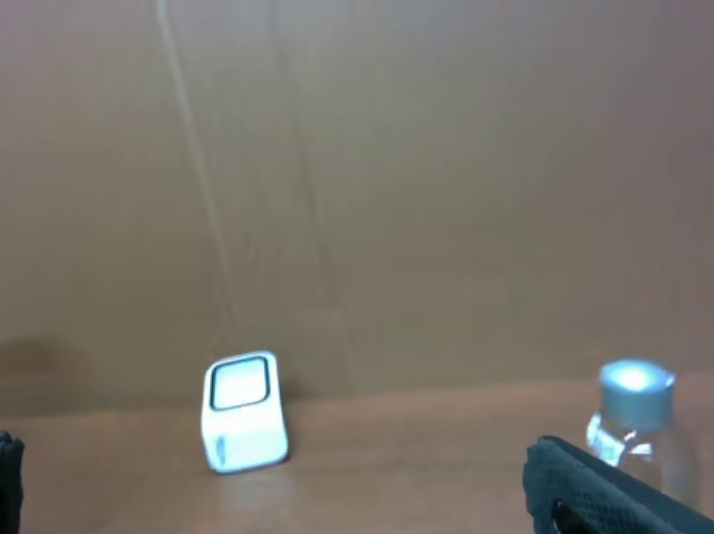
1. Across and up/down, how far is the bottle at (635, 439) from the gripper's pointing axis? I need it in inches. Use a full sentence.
The alignment correction needed for the bottle at (635, 439) in the tool frame is 6.9 in right and 4.2 in down.
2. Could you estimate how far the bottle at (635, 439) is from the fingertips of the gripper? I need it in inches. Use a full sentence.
The Euclidean distance from the gripper fingertips to the bottle at (635, 439) is 9.3 in.
